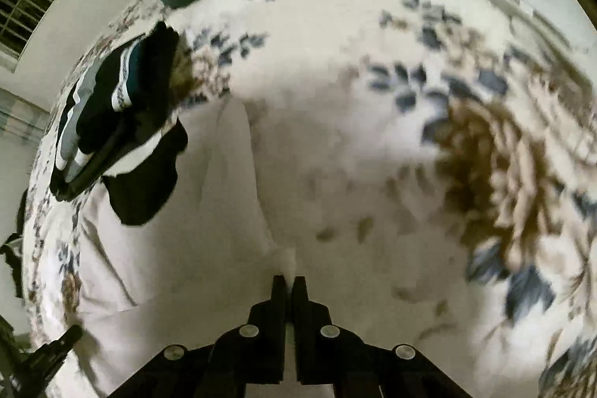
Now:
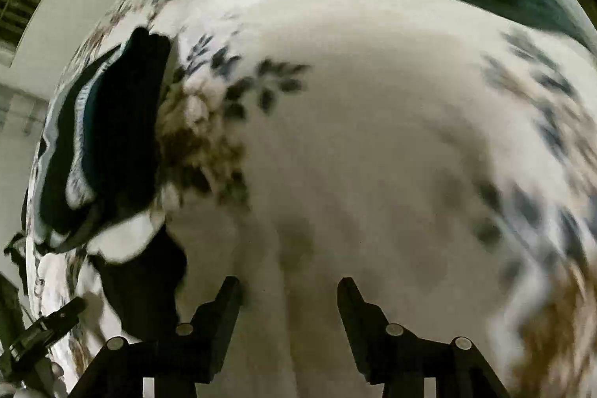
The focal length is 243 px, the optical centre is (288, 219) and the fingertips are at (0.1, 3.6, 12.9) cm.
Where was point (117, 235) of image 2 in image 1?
[130, 156]
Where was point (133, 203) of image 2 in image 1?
[150, 116]
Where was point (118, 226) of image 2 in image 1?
[133, 151]
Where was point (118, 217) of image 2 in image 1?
[134, 141]
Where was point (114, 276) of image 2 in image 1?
[121, 183]
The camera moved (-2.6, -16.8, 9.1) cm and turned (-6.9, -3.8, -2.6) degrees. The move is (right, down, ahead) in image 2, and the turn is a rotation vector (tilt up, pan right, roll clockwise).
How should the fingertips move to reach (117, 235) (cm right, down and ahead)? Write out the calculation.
Same point in image 1: (130, 156)
Lens distortion: too large to triangulate
Depth ≈ 20.2 cm
Right of the camera ≈ -17.4 cm
Down from the camera ≈ 1.7 cm
From the fingertips = (right, down, depth) − fingertips = (-17.4, 1.7, 20.2) − (0.1, 3.6, 12.9) = (-17.5, -1.9, 7.3) cm
Between the fingers? no
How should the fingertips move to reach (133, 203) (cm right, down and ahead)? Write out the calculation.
Same point in image 1: (150, 116)
Lens distortion: too large to triangulate
Depth ≈ 18.4 cm
Right of the camera ≈ -13.8 cm
Down from the camera ≈ -1.4 cm
From the fingertips = (right, down, depth) − fingertips = (-13.8, -1.4, 18.4) − (0.1, 3.6, 12.9) = (-13.9, -5.0, 5.5) cm
Between the fingers? no
